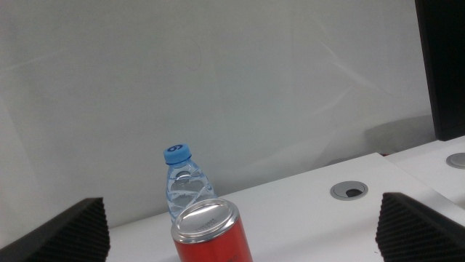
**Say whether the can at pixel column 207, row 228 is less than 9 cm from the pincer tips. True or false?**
False.

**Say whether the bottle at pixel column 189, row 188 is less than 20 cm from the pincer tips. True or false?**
False.

